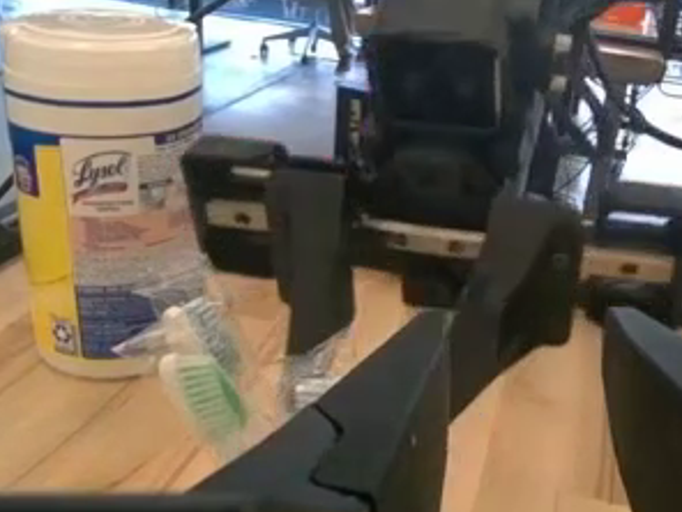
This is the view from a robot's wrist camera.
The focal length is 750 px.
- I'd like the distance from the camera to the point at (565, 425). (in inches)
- 18.7 in
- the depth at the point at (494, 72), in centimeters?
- 23.6 cm
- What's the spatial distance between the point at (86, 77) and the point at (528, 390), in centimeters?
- 33.5 cm
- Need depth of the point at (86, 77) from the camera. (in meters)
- 0.422 m
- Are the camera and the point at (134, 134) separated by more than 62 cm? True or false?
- false
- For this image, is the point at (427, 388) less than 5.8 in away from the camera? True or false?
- true
